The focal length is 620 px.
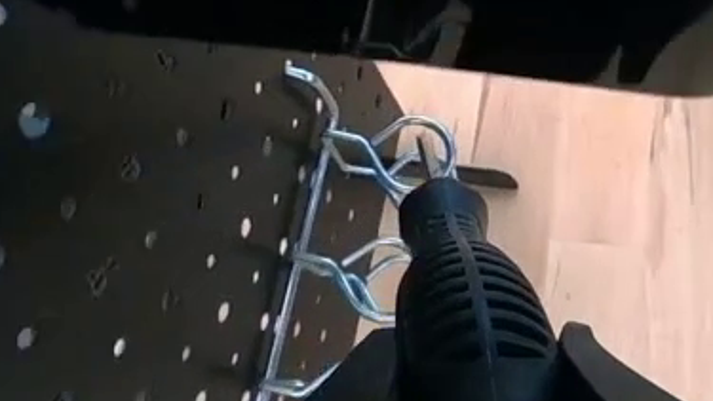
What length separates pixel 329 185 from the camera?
23.0 cm

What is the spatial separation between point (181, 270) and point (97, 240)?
0.030 metres

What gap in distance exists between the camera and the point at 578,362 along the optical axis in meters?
0.085

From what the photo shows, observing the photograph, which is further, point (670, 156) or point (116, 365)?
point (670, 156)

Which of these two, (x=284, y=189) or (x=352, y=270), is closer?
(x=284, y=189)

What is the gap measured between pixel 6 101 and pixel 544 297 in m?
0.235

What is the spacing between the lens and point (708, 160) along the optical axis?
27.9 centimetres

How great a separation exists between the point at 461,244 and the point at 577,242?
190 millimetres

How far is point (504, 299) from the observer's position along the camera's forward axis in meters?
0.098

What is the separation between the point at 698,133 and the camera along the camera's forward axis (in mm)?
284

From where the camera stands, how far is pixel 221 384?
0.186m

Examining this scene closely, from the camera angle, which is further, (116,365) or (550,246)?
(550,246)

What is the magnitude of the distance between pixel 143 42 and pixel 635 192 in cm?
23.3

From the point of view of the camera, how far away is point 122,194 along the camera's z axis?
0.459 feet

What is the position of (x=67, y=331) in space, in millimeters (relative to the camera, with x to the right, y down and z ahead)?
(-58, 27, 131)

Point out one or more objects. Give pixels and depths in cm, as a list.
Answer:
- black-handled screwdriver (472, 346): 8.9 cm
- silver hook rail (326, 267): 22.7 cm

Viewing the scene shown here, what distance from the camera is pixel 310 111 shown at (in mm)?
212

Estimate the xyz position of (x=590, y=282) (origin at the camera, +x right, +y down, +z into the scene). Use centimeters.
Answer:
(11.1, 3.9, 27.9)
